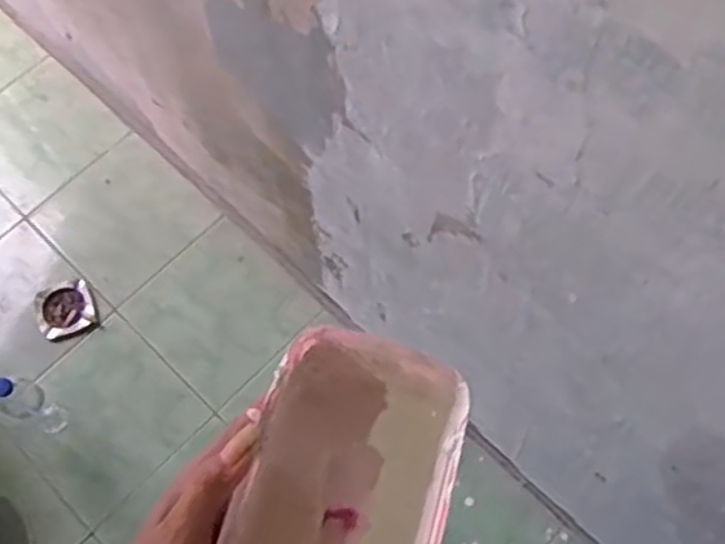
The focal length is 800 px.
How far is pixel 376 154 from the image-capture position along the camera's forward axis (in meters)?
0.970

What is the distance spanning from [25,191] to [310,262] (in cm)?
70.1

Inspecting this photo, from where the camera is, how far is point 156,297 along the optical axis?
1.567 meters

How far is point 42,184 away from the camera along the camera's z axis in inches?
67.23

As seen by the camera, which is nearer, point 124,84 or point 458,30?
point 458,30

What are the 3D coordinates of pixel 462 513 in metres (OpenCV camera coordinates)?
(0.180, 0.433, 1.437)

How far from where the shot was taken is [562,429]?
113.4cm

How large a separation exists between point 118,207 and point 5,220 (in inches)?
9.42

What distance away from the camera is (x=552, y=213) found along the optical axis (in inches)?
29.95

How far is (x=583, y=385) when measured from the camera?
0.990 meters

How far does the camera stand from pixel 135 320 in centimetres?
154.0

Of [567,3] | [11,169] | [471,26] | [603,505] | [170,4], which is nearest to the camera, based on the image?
[567,3]

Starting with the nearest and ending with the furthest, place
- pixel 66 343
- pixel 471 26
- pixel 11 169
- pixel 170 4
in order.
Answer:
pixel 471 26
pixel 170 4
pixel 66 343
pixel 11 169

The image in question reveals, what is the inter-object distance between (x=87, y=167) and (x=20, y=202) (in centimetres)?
16.1

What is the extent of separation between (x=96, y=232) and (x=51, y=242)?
0.301ft

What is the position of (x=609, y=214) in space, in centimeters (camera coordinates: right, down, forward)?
(21.4, -5.0, 69.7)

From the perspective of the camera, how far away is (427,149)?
0.852 metres

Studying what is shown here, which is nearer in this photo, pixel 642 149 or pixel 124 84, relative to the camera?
pixel 642 149

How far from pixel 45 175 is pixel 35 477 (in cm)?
64.8

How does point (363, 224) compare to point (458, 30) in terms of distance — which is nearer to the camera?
point (458, 30)

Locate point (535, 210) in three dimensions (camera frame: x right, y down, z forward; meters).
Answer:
(0.168, -0.060, 0.780)

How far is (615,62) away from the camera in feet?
1.838

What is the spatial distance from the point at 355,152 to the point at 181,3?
0.326 m
